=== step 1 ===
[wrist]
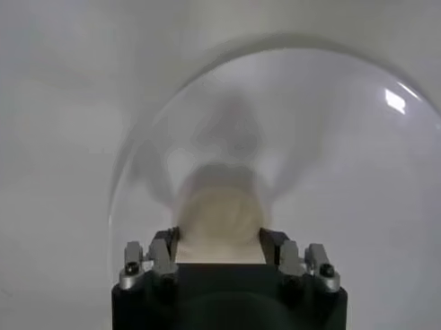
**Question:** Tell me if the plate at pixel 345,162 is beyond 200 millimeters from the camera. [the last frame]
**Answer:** yes

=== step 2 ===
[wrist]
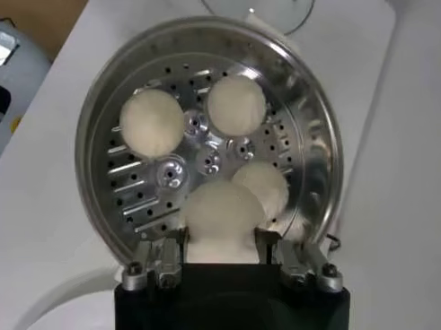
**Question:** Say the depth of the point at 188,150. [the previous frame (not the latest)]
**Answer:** Looks like 241 millimeters.

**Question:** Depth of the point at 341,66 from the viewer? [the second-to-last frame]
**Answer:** Depth: 250 millimeters.

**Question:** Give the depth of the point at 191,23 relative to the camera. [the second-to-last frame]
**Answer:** Somewhere near 256 millimeters.

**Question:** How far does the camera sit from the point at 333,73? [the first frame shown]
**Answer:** Looks like 251 millimeters.

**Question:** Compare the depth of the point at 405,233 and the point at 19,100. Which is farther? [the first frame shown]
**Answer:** The point at 405,233 is the more distant one.

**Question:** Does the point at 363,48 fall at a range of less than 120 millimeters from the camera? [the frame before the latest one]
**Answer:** no

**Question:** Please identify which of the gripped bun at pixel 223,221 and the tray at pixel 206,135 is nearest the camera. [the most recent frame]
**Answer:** That would be the gripped bun.

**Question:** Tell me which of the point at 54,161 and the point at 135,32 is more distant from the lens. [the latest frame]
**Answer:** The farther one is the point at 135,32.

